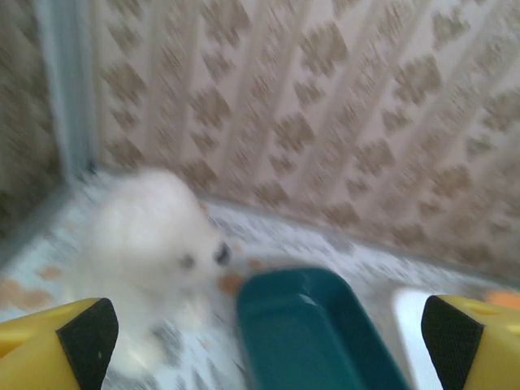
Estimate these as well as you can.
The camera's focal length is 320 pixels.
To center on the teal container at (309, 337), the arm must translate right.
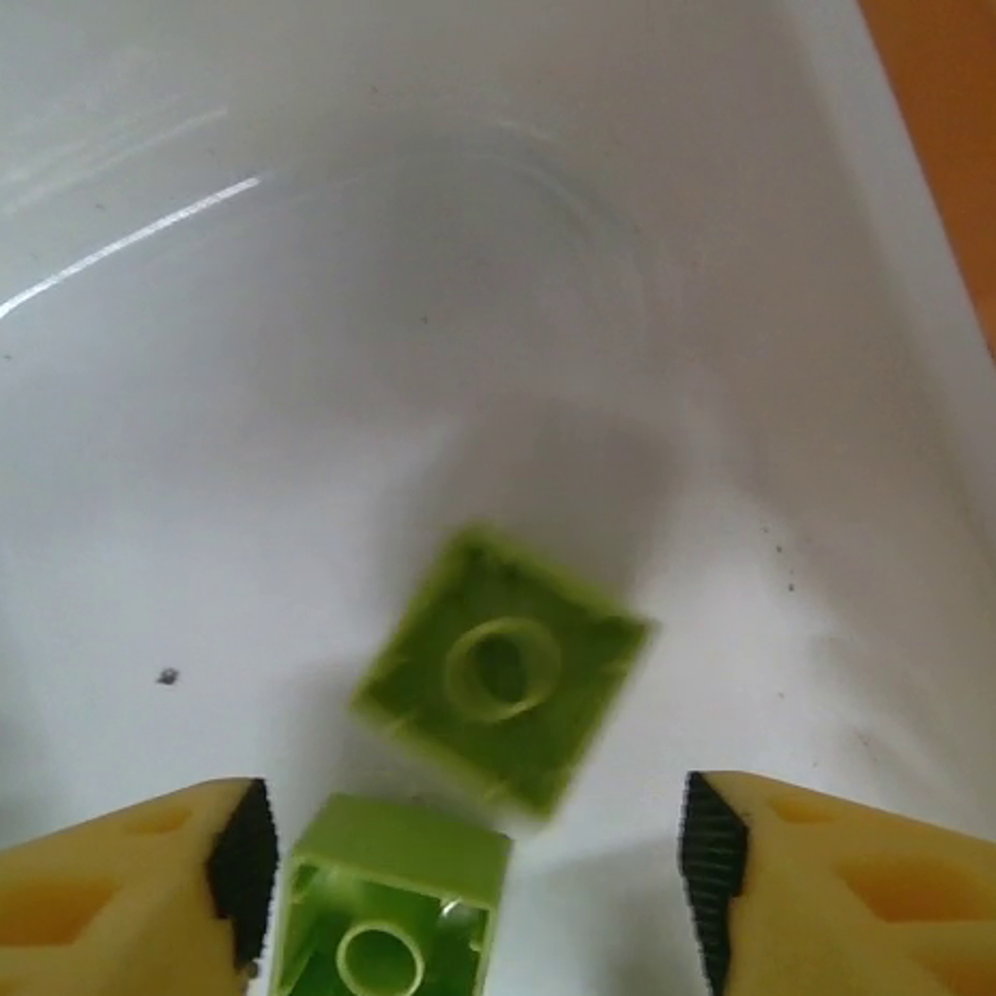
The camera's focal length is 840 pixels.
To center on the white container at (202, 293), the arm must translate left.
